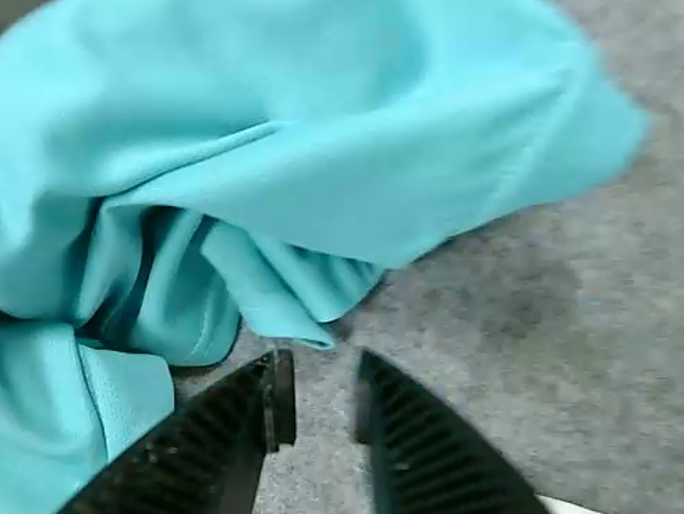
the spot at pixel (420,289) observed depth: 24.1 cm.
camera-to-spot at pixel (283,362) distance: 12.8 cm.
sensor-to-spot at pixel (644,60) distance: 24.5 cm.
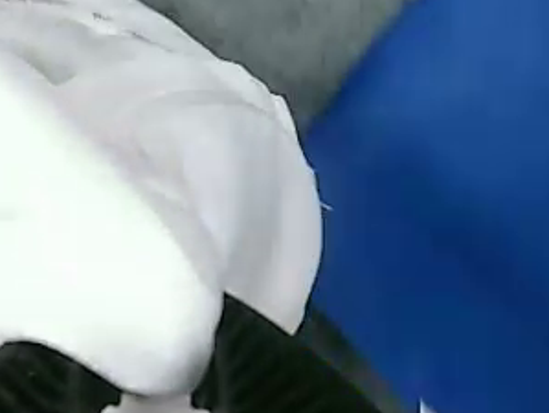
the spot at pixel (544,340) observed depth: 27.9 cm.
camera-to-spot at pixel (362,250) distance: 27.0 cm.
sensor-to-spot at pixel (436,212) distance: 27.4 cm.
